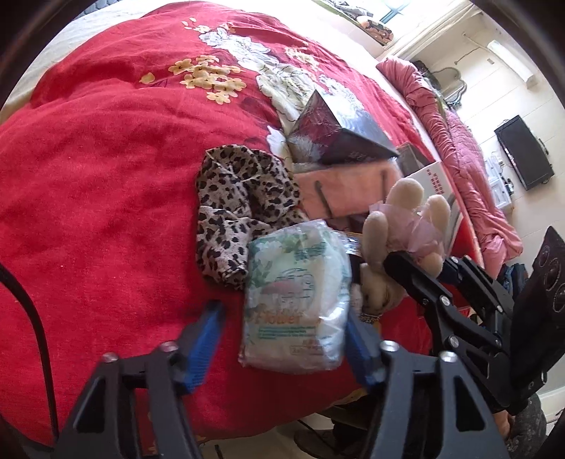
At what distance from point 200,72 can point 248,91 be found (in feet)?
0.195

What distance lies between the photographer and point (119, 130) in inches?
4.17

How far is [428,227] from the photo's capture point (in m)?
0.114

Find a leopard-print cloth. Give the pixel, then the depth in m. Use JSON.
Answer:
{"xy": [240, 198], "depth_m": 0.133}

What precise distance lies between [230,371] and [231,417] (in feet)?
0.109

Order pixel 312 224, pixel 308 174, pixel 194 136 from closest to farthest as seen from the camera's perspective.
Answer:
pixel 312 224 < pixel 194 136 < pixel 308 174

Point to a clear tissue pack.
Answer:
(297, 300)

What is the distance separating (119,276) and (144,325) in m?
0.030

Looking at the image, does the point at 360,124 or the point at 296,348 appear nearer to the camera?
the point at 296,348

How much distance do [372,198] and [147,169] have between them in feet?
0.570

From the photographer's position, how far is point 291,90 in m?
0.229

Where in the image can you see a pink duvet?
[459,148]

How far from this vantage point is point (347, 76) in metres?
0.409

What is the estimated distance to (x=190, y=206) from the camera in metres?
0.127

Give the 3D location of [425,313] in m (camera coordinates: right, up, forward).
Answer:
(0.091, -0.042, 0.110)

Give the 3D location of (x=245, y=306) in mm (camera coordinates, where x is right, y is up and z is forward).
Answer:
(-19, -33, 116)

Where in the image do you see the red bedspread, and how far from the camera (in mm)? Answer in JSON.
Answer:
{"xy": [106, 212], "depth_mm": 96}

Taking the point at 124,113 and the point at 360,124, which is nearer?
the point at 124,113

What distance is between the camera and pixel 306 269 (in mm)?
105

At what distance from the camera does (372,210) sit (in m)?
0.136

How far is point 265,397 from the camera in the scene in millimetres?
111
